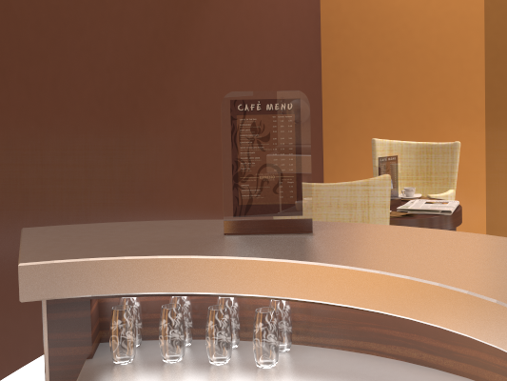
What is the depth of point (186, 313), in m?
2.281
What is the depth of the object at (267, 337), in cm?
215.1
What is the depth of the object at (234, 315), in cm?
229.4
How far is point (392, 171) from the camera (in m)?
5.350
